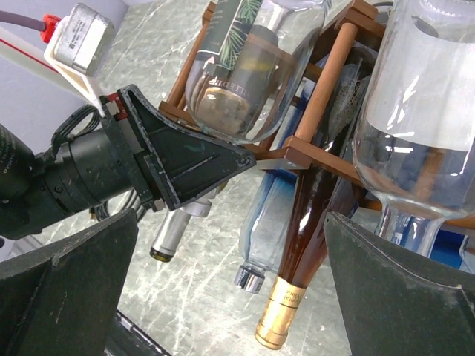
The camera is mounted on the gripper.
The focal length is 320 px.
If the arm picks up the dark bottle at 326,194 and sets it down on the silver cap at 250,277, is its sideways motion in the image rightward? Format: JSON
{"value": "no"}
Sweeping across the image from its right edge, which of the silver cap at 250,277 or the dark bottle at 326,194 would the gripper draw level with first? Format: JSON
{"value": "the dark bottle"}
